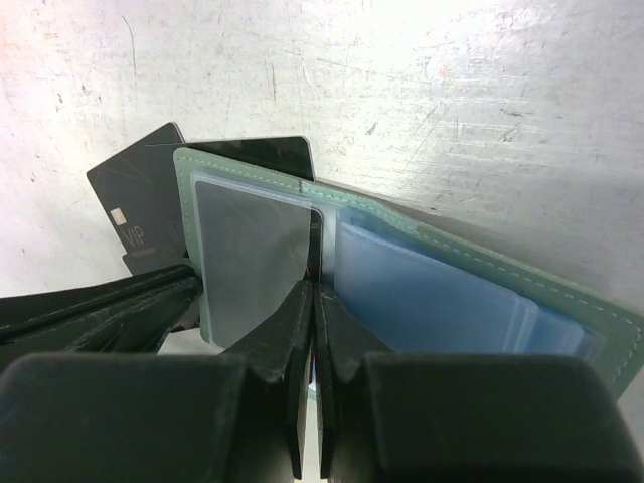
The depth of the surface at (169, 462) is 28 millimeters.
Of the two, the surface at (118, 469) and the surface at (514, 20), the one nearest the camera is the surface at (118, 469).
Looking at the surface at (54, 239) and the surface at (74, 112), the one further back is the surface at (54, 239).
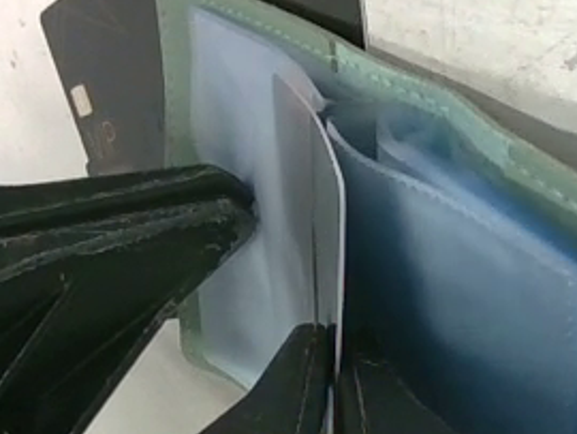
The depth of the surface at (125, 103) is 228 millimeters.
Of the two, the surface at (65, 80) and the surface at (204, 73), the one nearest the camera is the surface at (204, 73).
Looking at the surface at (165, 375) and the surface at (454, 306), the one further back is the surface at (165, 375).
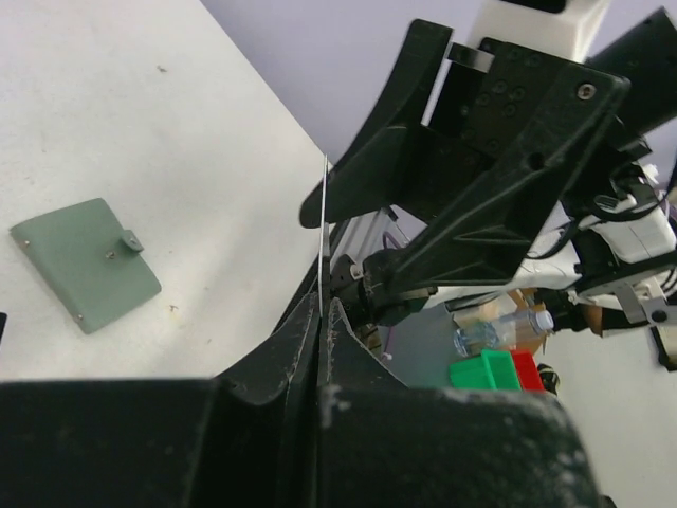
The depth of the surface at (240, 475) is 46 millimeters.
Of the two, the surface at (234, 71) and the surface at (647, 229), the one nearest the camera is the surface at (647, 229).
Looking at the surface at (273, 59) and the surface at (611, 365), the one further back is the surface at (611, 365).
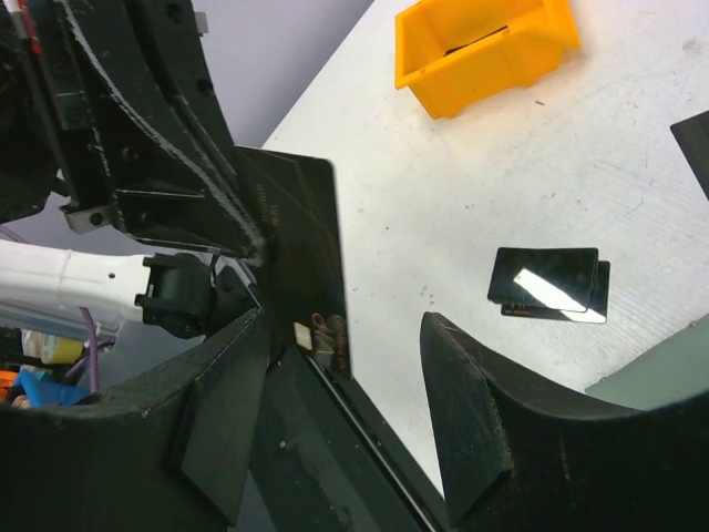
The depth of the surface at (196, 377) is 86 millimeters.
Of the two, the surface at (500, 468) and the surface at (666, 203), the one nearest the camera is the surface at (500, 468).
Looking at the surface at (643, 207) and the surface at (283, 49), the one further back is the surface at (283, 49).
